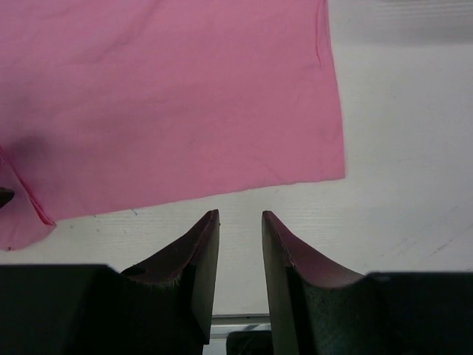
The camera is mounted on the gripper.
is the pink cloth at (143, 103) more right than the gripper fingers
Answer: Nope.
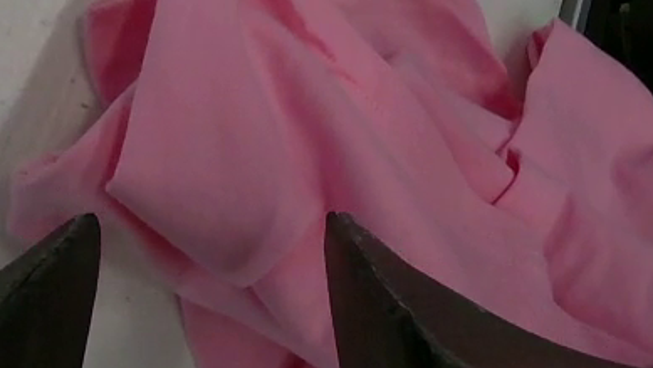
is the pink cloth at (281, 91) more right than the gripper fingers
Answer: Yep.
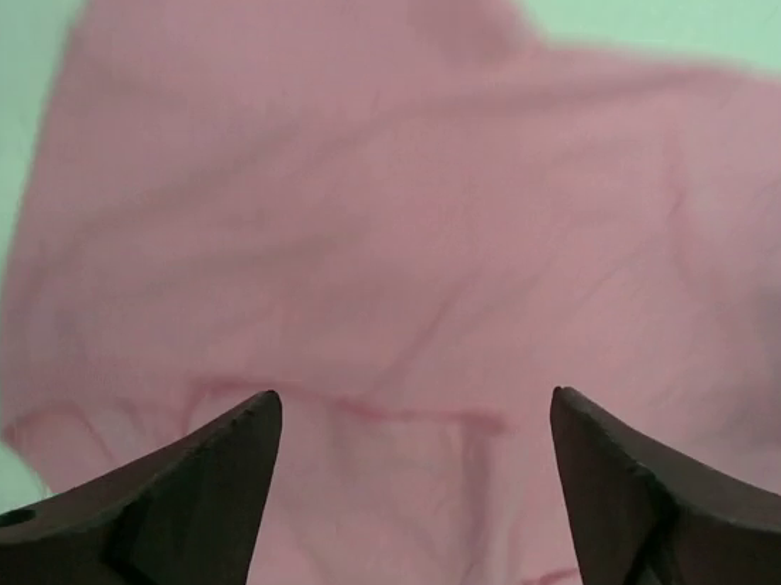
is the pink cloth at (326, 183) more right than the gripper fingers
Answer: Nope.
